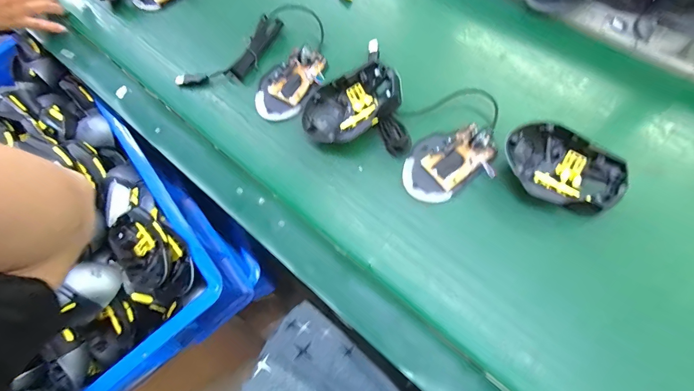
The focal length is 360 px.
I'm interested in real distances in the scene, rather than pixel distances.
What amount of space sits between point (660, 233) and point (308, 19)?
1.589 feet

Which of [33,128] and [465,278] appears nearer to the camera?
[465,278]

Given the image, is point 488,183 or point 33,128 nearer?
point 488,183

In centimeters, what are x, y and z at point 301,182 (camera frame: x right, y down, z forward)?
(-5.5, -1.6, 43.8)

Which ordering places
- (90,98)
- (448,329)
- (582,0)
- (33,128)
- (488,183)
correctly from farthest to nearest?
(90,98) → (33,128) → (582,0) → (488,183) → (448,329)

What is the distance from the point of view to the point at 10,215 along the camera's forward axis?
16.8cm

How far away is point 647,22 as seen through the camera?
421 mm

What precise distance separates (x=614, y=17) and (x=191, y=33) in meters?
0.571

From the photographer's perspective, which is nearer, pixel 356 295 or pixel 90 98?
pixel 356 295

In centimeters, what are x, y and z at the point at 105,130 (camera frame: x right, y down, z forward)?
(-37.4, -10.1, 56.6)

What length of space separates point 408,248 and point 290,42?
1.041 feet

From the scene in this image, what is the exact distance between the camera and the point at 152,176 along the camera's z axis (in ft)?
1.745

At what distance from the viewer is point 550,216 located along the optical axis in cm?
38.5

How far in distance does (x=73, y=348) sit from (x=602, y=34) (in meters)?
0.756

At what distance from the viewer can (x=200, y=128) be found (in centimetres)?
48.5

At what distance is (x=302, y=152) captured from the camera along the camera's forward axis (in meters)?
0.447

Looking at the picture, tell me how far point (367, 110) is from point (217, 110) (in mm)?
211

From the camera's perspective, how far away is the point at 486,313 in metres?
0.366

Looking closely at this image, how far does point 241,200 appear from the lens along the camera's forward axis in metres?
0.433

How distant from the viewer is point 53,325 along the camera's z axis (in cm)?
21.1

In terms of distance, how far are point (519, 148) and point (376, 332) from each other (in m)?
0.248

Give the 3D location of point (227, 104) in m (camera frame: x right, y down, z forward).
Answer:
(-0.160, -0.121, 0.486)

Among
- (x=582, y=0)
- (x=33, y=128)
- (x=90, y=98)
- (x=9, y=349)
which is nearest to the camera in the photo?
(x=9, y=349)
